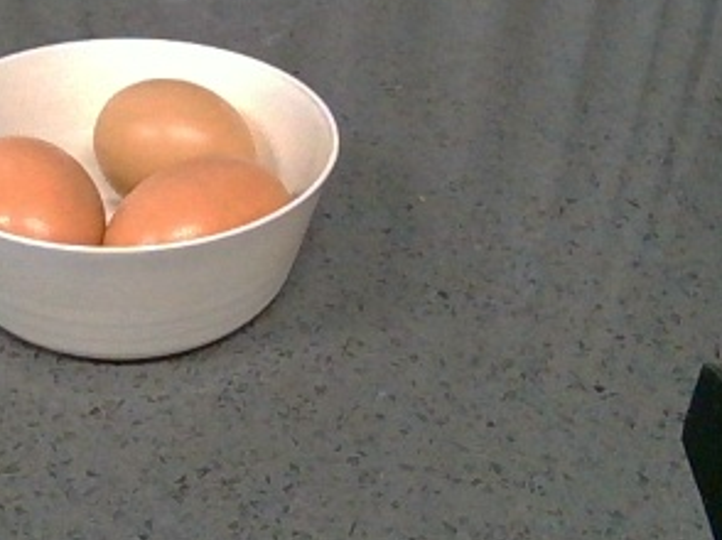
The distance from the camera to the white bowl at x=121, y=273 is 219 mm.
From the camera's viewpoint, the farther of the point at x=173, y=52 and the point at x=632, y=492 is the point at x=173, y=52.
The point at x=509, y=357 sits 273 mm from the camera.
